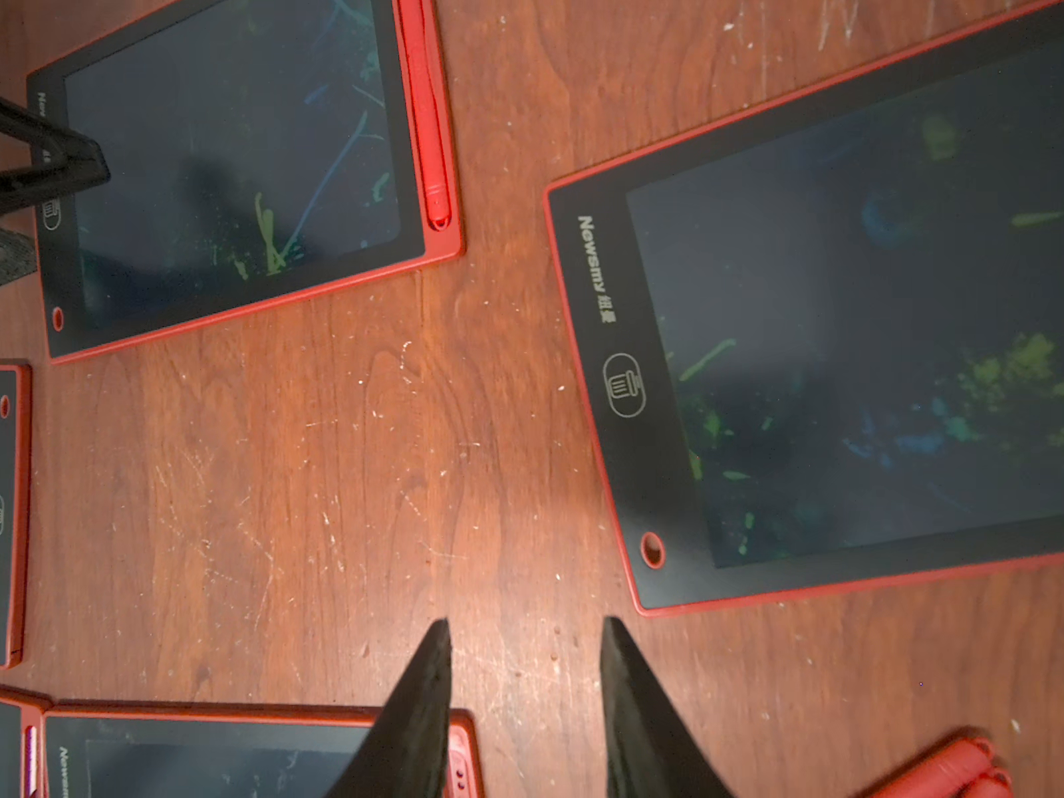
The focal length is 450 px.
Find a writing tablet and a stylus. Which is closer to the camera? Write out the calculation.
Writing tablet: pixel (876, 280), depth ≈ 13.7 cm
Stylus: pixel (419, 68), depth ≈ 17.3 cm
Depths: 13.7 < 17.3
Closer: writing tablet
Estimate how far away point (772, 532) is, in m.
0.142
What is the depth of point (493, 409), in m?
0.165
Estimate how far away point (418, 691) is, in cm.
7.1
